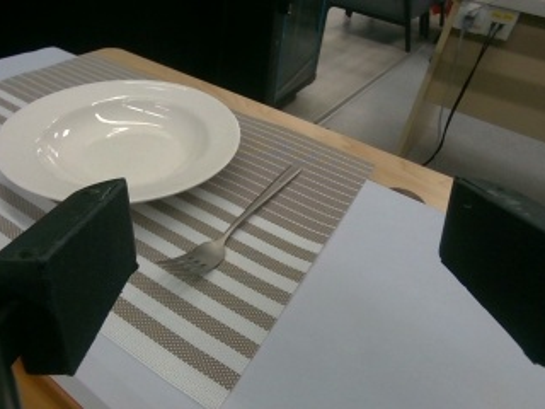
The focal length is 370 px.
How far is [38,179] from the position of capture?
279mm

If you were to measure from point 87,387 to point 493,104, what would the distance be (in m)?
1.481

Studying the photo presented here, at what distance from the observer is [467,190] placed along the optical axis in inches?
3.67

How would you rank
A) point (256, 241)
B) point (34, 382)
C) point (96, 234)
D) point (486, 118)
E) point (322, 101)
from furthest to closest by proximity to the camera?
point (322, 101), point (486, 118), point (256, 241), point (34, 382), point (96, 234)

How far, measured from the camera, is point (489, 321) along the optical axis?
27.1cm

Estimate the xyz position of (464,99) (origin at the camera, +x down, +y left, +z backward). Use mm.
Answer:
(-377, -688, -1345)

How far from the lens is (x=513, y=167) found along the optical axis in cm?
188.9

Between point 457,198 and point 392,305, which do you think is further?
point 392,305

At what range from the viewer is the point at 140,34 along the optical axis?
3.805ft

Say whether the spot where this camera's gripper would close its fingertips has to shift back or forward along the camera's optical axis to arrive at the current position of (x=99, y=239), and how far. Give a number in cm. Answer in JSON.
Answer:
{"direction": "back", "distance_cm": 3.2}

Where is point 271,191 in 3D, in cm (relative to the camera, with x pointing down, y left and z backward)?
(-1.2, 0.1, -34.7)

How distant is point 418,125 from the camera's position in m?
1.652

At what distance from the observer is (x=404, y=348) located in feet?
0.808

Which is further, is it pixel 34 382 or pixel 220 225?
pixel 220 225

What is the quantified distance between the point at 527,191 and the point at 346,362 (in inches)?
74.33

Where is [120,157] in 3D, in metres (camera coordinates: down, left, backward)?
(-0.045, 0.148, -0.354)

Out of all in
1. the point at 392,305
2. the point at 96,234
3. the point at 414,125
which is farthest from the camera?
the point at 414,125

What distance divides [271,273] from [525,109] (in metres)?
1.361

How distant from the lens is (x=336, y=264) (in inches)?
11.56

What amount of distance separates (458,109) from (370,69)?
138.1cm

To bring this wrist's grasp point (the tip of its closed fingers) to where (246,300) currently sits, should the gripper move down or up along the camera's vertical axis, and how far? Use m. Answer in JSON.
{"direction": "down", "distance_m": 0.061}

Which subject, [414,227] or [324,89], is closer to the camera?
[414,227]

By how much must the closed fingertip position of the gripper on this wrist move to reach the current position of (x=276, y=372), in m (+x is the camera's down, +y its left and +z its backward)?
(0.095, 0.003, -0.111)

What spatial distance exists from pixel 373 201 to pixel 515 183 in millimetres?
1778

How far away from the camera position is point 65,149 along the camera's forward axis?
1.133ft

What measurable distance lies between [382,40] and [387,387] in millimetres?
3421

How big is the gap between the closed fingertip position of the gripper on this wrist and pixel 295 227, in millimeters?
208
